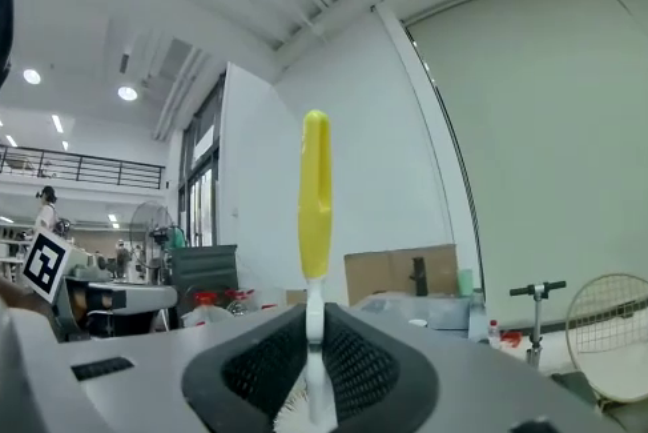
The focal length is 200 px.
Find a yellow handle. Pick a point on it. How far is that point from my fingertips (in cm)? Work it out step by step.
Where the fingertips would meet: pixel (307, 301), depth: about 10.7 cm
Yellow handle: pixel (316, 157), depth: about 10.1 cm
Forward = object depth - fingertip depth = 10.1 - 10.7 = -0.6 cm
Right of the fingertips: about 0.5 cm
Down from the fingertips: about -7.8 cm
Straight-line distance = sqrt(forward^2 + right^2 + down^2) = sqrt((-0.6)^2 + 0.5^2 + (-7.8)^2) = 7.8 cm
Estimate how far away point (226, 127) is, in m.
2.451
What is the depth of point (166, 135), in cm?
528.5
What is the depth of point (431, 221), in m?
0.902
